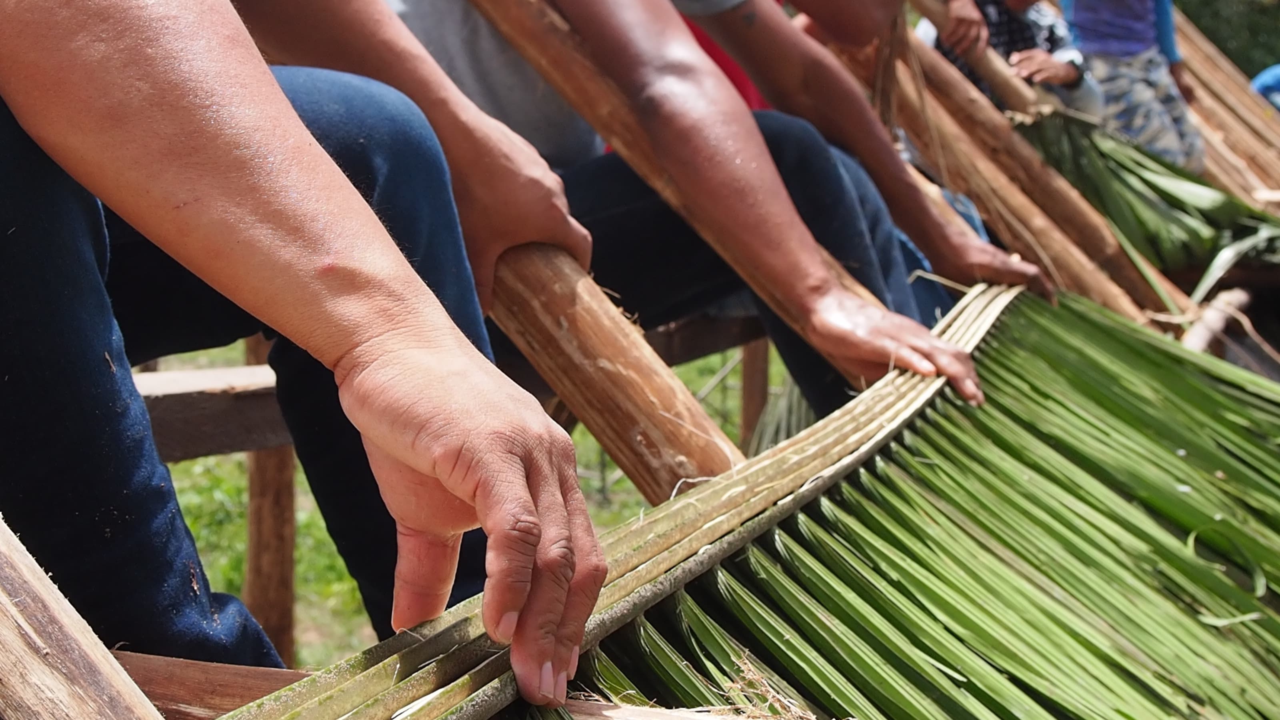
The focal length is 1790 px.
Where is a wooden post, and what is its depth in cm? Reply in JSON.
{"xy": [272, 533], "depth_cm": 201.1}
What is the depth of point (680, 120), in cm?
145.4
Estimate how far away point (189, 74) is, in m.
1.008
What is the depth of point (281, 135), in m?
1.020
